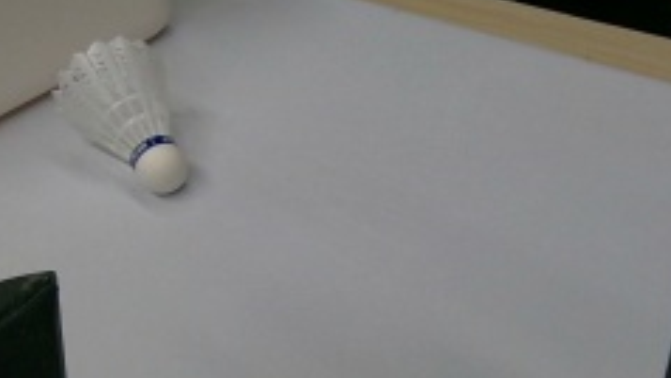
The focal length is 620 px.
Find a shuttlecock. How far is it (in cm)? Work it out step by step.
Pixel: (128, 119)
Endpoints: (84, 134), (167, 107)
Apparent span = √((167 - 84)² + (134 - 107)²) = 87 px
Actual span ≈ 4.6 cm
Distance = focal length × actual span / apparent span = 620 × 4.6 / 87 = 32.8 cm
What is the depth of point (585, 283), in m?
0.242
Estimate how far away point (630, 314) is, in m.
0.229
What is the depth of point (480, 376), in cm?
21.8
